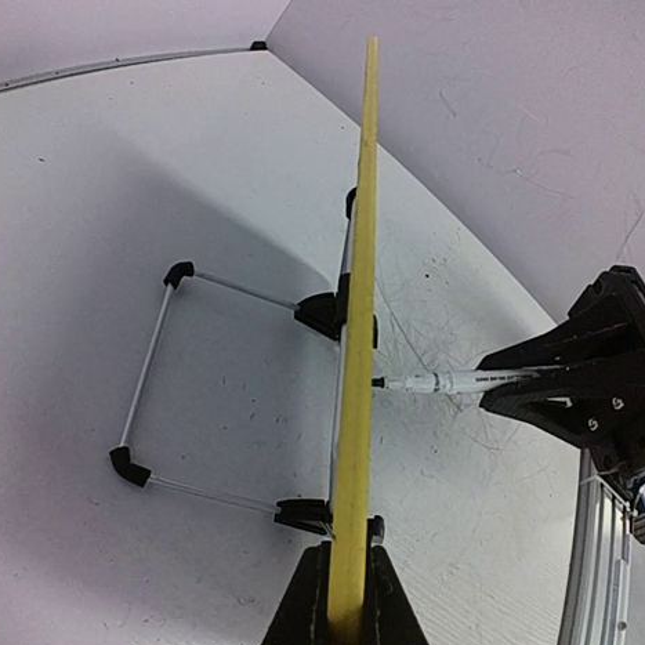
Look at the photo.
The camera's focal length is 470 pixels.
### gap between jaw tips and the yellow strip @ 355,431, in cm? Leave out the unit.
3.2

### Would a 5 cm advance of the TCP along its approach vector fall short of the white marker @ 450,380?
Yes

### Test item: indicate whether the white marker @ 450,380 is located left or right of the gripper.
right

